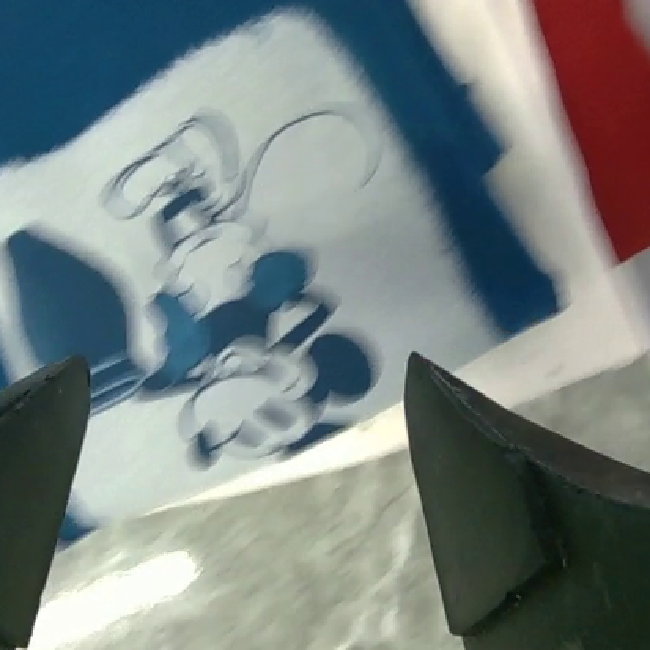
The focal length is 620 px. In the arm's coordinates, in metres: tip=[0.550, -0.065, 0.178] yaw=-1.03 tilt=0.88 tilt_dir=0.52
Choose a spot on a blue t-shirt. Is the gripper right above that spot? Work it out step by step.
Blue t-shirt: at (181, 153)
Spot straight below the gripper: (249, 344)
Gap right in the picture ≈ -0.026 m
Gap up in the picture ≈ 0.072 m
Picture right, in the arm's axes = (cos(yaw), sin(yaw)) = (cos(-1.03), sin(-1.03)) = (0.515, -0.857)
Picture up, in the arm's axes = (-sin(yaw), cos(yaw)) = (0.857, 0.515)
Move = gap right · picture right + gap up · picture up = -0.026 · (0.515, -0.857) + 0.072 · (0.857, 0.515) = (0.048, 0.059) m
Target = tip + move = (0.550, -0.065) + (0.048, 0.059) = (0.598, -0.006) m
Distance to move = √(0.048² + 0.059²) = 0.076 m
Lined up (within 0.02 m)? 0.076 ≥ 0.02, so no
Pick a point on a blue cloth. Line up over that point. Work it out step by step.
Blue cloth: at (87, 11)
Spot straight below the gripper: (249, 344)
Gap right in the picture ≈ -0.060 m
Gap up in the picture ≈ 0.122 m
Picture right, in the arm's axes = (cos(yaw), sin(yaw)) = (cos(-1.03), sin(-1.03)) = (0.515, -0.857)
Picture up, in the arm's axes = (-sin(yaw), cos(yaw)) = (0.857, 0.515)
Move = gap right · picture right + gap up · picture up = -0.060 · (0.515, -0.857) + 0.122 · (0.857, 0.515) = (0.074, 0.114) m
Target = tip + move = (0.550, -0.065) + (0.074, 0.114) = (0.624, 0.049) m
Distance to move = √(0.074² + 0.114²) = 0.136 m
Already lined up (within 0.02 m)? 0.136 ≥ 0.02, so no
